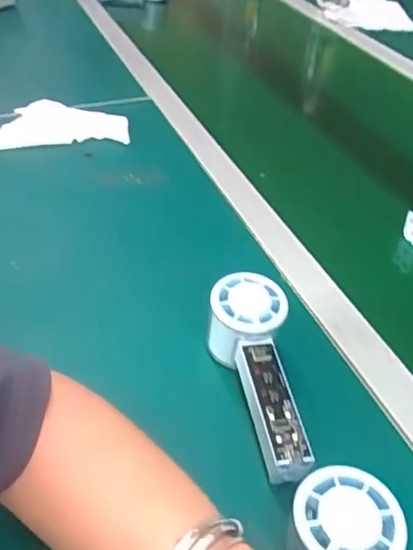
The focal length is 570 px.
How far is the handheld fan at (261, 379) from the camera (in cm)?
42.5
